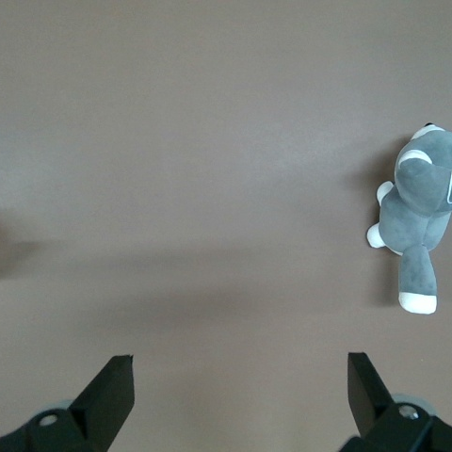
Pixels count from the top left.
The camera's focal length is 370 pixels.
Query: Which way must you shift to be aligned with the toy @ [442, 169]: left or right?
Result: right
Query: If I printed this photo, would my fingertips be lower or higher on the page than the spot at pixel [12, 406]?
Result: higher
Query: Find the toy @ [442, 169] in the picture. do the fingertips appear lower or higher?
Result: lower
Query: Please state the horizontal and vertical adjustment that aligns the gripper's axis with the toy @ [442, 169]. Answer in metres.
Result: right: 0.242 m, up: 0.098 m
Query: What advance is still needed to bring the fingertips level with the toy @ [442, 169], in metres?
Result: 0.315 m
